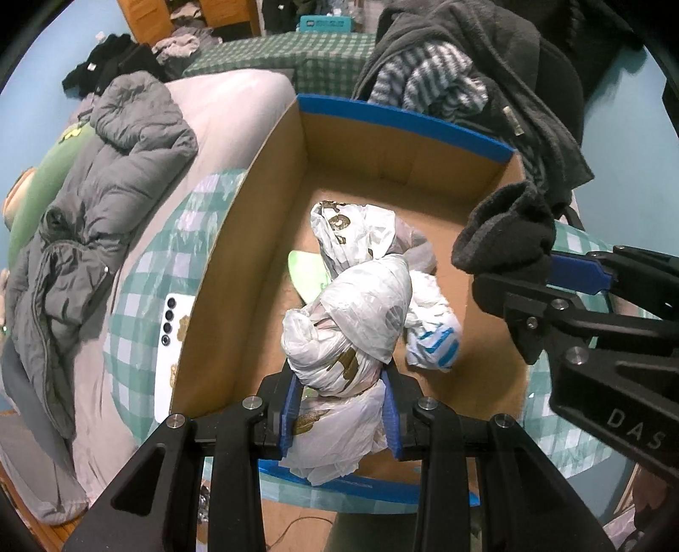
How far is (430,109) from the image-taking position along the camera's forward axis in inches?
13.42

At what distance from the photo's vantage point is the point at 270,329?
25.5cm

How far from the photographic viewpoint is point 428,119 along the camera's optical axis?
19.2 centimetres

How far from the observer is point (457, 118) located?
36.4cm

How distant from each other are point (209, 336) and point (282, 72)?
1.406 meters

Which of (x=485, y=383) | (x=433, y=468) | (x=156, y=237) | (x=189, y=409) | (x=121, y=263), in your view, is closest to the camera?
(x=433, y=468)

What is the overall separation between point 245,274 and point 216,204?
141mm

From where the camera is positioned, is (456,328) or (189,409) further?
(456,328)

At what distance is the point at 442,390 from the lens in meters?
0.235

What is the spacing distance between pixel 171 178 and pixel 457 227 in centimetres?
71.2

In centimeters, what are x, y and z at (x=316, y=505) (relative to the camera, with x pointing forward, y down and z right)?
(20.5, 23.5, -2.3)

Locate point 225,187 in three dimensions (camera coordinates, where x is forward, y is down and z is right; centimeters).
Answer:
(30.2, -13.0, -14.8)

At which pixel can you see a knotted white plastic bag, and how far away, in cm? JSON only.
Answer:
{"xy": [352, 314], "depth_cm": 8.6}

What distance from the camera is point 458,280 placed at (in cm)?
26.5

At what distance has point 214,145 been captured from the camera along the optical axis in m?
0.638

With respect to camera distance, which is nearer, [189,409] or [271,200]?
[189,409]

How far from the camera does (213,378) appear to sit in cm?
18.8

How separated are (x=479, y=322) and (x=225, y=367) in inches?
9.38
